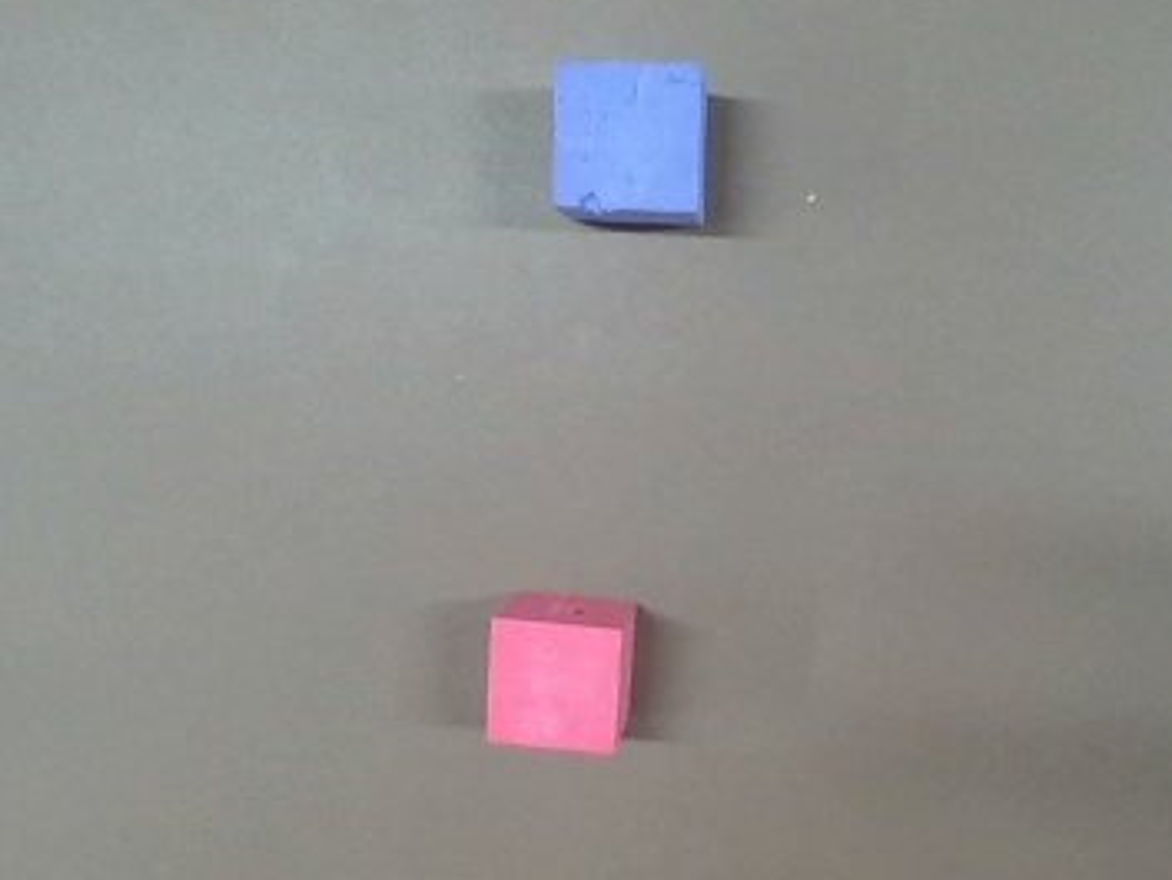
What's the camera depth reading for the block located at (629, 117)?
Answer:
52.7 centimeters
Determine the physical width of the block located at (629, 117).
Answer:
6.2 centimeters
